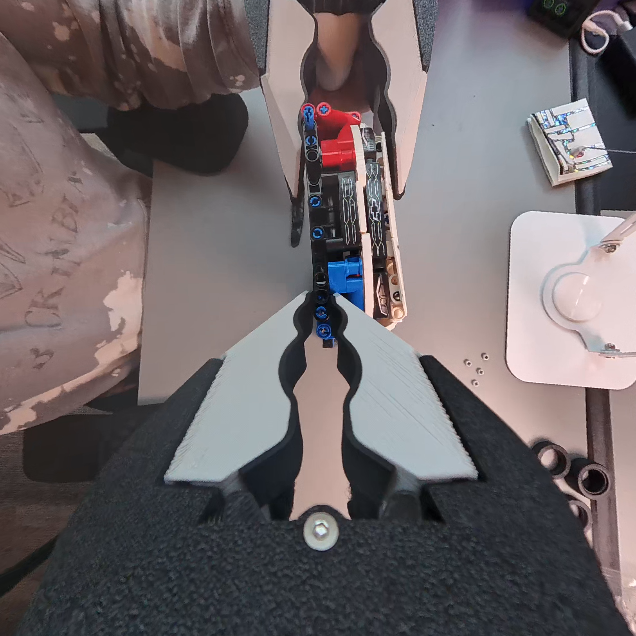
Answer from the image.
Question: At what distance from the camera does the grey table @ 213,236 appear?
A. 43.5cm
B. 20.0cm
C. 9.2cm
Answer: A.

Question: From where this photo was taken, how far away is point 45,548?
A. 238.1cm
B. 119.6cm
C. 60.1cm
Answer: C.

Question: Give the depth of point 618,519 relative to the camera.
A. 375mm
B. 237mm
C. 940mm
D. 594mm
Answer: A.

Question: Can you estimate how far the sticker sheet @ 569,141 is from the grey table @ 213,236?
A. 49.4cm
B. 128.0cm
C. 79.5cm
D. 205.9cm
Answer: A.

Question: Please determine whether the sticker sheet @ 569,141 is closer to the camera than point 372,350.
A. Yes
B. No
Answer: B.

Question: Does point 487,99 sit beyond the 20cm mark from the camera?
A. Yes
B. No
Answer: A.

